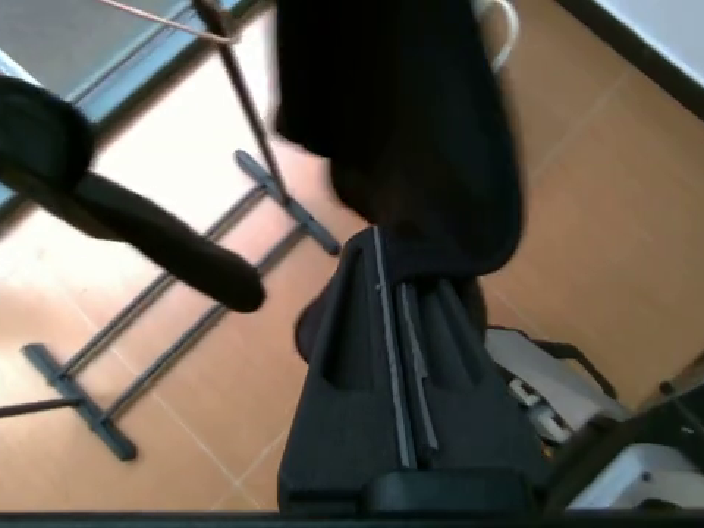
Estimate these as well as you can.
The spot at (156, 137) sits 137.2 cm from the camera.
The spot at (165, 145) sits 136.5 cm from the camera.
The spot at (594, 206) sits 129.2 cm from the camera.
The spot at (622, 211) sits 128.6 cm from the camera.
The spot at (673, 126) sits 132.8 cm from the camera.
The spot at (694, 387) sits 40.4 cm from the camera.
